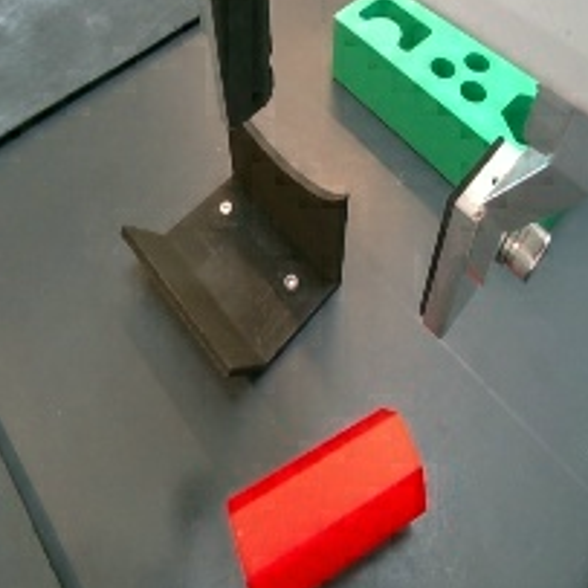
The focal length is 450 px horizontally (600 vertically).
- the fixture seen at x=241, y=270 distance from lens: 34.1 cm
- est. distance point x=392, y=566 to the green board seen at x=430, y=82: 27.6 cm
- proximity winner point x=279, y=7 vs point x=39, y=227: Point x=39, y=227
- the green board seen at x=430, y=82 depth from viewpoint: 36.5 cm
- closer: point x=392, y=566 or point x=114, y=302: Point x=392, y=566
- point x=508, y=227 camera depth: 10.4 cm
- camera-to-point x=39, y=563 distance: 25.2 cm
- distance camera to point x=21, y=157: 40.5 cm
